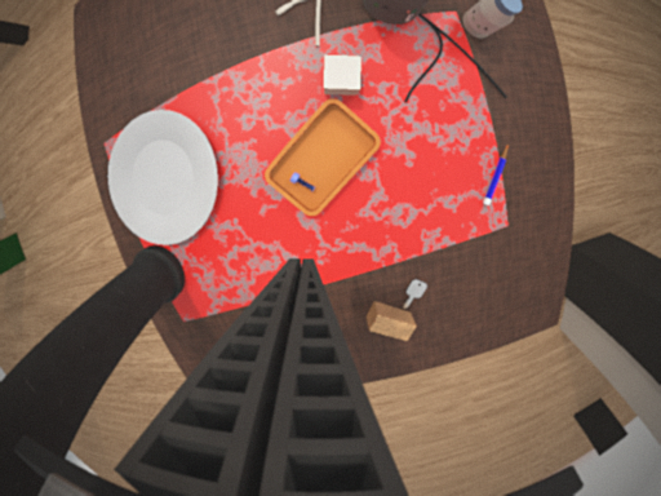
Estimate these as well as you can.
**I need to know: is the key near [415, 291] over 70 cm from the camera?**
No.

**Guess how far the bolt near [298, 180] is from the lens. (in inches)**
12.9

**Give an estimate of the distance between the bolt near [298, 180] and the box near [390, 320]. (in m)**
0.218

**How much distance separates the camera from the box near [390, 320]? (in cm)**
37.1

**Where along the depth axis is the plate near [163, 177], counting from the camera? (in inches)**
13.0

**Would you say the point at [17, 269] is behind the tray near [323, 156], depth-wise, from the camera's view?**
Yes.

